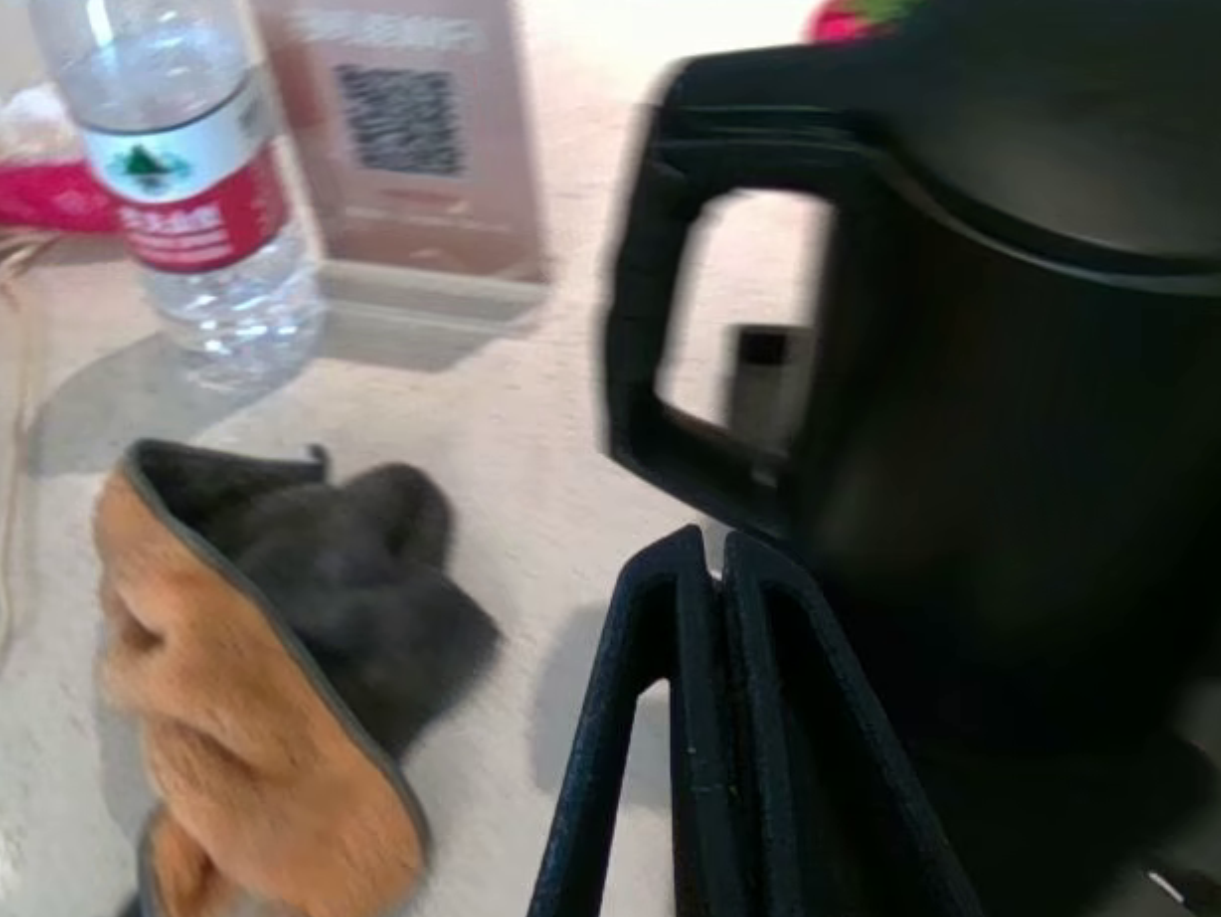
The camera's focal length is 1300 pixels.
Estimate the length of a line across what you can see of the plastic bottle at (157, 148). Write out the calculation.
True size ≈ 6.4 cm
Edge pixels: (95, 173), (273, 103)
Size in pixels = √((273 − 95)² + (173 − 103)²) = 191 px
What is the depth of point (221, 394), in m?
0.516
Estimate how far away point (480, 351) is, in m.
0.517
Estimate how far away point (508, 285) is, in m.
0.534
